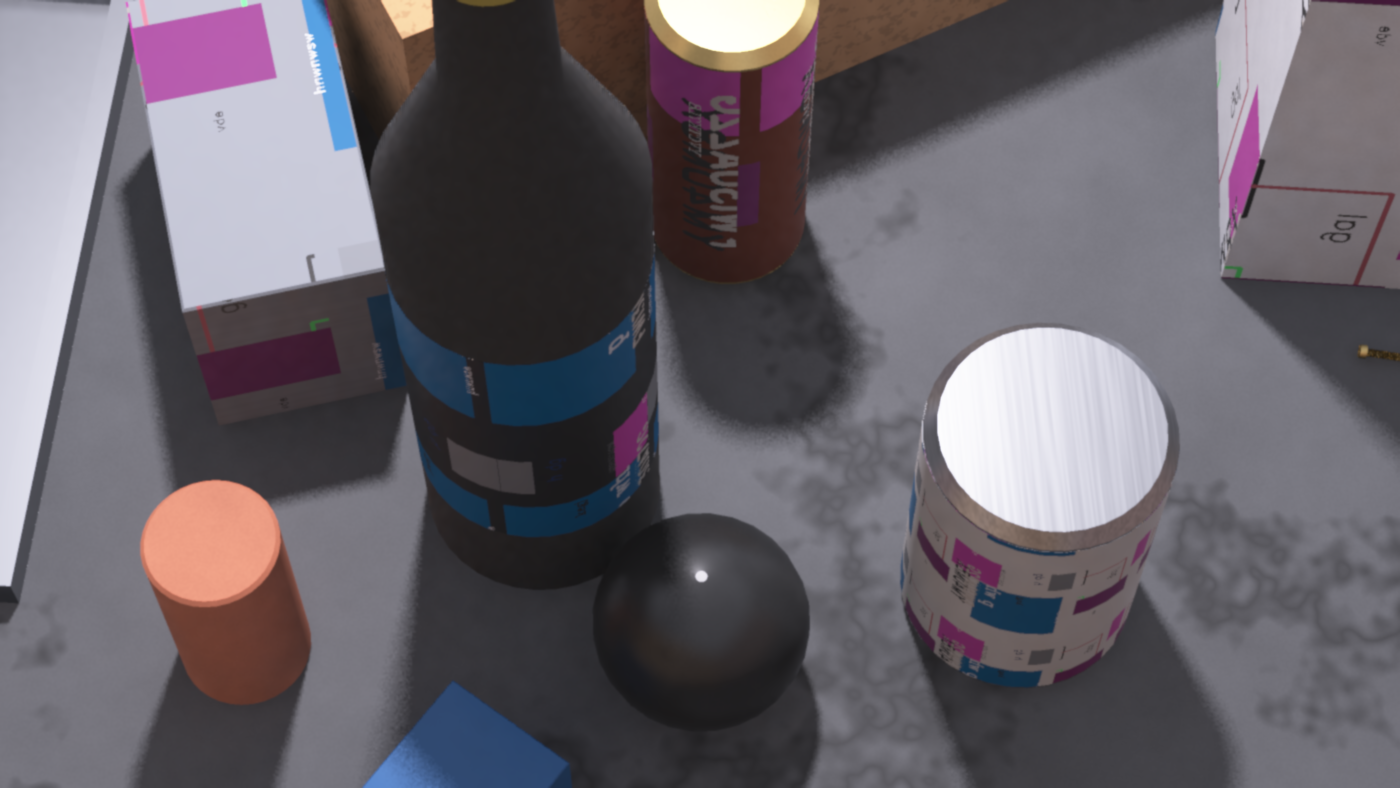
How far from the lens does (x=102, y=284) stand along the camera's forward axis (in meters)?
0.957

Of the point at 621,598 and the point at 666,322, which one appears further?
the point at 666,322

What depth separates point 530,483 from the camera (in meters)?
0.835

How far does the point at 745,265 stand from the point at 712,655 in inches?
6.52

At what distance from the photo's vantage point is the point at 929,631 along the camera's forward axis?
2.887 ft

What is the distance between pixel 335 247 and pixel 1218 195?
31.0 centimetres

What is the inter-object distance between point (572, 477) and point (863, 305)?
15.9 centimetres

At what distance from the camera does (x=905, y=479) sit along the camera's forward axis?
92.2 centimetres

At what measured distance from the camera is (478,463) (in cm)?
83.0

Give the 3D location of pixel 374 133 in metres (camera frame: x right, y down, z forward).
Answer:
(-0.114, -0.091, 0.986)

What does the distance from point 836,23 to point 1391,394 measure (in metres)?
0.226

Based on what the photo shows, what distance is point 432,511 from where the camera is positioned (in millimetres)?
908

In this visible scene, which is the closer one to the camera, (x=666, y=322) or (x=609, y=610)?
(x=609, y=610)

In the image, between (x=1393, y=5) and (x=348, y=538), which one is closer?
(x=1393, y=5)

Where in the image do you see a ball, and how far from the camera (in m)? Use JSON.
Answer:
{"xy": [701, 622], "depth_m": 0.829}

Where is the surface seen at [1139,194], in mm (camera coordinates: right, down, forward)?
(152, -69, 974)

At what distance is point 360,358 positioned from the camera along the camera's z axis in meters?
0.915

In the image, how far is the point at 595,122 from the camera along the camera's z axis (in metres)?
0.727
